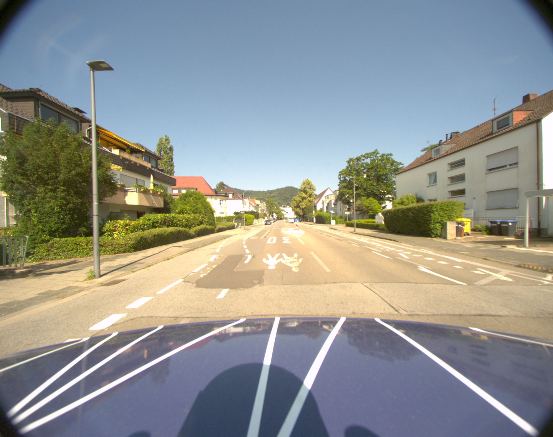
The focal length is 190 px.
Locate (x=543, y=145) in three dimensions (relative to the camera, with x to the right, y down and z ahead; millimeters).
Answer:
(16827, -4718, 12273)

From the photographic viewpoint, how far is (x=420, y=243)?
10.5 metres

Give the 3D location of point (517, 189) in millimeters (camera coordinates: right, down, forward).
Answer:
(16943, -2206, 13741)

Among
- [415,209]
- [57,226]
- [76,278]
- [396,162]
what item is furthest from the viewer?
[396,162]

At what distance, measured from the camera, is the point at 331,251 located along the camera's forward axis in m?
8.05

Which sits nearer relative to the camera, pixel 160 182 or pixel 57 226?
pixel 57 226

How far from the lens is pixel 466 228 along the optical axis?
45.3 feet

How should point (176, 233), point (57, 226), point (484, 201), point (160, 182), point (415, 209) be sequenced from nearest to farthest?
point (57, 226) < point (176, 233) < point (415, 209) < point (484, 201) < point (160, 182)

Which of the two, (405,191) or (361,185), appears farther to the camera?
(361,185)

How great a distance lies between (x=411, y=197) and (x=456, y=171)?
457 cm

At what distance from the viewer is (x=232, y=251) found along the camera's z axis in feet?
33.2

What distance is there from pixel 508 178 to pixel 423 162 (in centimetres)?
906

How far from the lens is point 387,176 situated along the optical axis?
134ft

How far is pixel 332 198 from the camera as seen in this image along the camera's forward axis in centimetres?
5241

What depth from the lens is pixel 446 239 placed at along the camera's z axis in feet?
36.3

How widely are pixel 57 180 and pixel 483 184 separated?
2731 centimetres

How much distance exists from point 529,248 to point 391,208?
10.0 m

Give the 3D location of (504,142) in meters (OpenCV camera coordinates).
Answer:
(16.76, -5.75, 14.32)

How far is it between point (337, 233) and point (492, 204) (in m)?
12.2

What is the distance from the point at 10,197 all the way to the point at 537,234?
26707 millimetres

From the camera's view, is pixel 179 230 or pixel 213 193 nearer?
pixel 179 230

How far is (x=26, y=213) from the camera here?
329 inches

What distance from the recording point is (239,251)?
993 cm
